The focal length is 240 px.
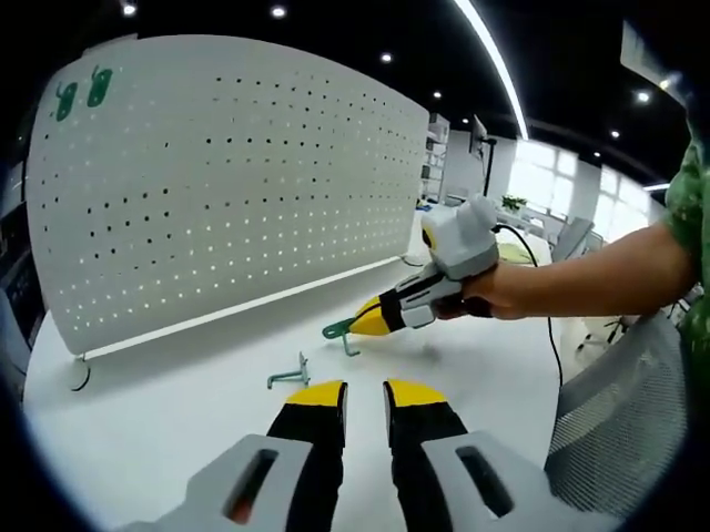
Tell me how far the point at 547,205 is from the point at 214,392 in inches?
238.21

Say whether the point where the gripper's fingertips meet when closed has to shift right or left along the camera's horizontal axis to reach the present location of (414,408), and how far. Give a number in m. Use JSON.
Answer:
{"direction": "right", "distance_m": 0.022}

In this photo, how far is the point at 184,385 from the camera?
0.561 feet

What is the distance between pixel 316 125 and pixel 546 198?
230.28 inches

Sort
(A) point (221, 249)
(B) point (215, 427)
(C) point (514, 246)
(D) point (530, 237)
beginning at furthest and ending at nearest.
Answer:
(D) point (530, 237) → (C) point (514, 246) → (A) point (221, 249) → (B) point (215, 427)

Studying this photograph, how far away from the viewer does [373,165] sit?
1.275 feet

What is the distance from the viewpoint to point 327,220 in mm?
365

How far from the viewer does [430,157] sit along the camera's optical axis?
4.07 m

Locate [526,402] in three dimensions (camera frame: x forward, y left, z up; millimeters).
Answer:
(194, -196, -157)

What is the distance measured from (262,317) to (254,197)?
16.1 centimetres

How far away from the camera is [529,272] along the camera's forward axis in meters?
0.21

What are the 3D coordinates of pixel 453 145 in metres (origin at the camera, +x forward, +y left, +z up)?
(4.821, -2.243, 3.053)

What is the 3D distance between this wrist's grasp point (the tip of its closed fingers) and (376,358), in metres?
0.15

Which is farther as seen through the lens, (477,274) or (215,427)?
(477,274)

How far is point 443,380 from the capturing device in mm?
234

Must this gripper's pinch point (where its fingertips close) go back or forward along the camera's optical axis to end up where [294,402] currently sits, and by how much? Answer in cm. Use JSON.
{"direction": "back", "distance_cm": 4.3}

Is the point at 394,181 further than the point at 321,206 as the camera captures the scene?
Yes

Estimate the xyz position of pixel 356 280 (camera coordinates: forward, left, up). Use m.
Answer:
(0.437, 0.008, -0.019)

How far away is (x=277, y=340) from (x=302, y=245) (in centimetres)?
14.9

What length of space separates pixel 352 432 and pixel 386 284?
30.0 centimetres

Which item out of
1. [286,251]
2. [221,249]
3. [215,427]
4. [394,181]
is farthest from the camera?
[394,181]

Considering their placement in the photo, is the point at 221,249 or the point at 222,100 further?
the point at 221,249

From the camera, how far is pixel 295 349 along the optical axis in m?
0.26

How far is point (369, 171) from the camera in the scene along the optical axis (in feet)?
1.27

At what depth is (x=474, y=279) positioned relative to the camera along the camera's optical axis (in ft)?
0.73

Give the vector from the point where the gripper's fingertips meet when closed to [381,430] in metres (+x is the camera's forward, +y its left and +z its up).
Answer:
(0.050, -0.020, -0.092)

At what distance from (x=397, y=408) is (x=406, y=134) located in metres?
0.48
